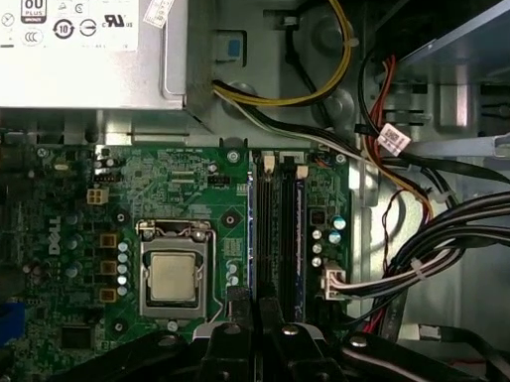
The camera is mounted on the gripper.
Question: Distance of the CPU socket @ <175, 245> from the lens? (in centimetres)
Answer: 26.3

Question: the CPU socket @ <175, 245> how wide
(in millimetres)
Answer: 44

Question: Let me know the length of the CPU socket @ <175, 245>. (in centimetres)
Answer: 6.5

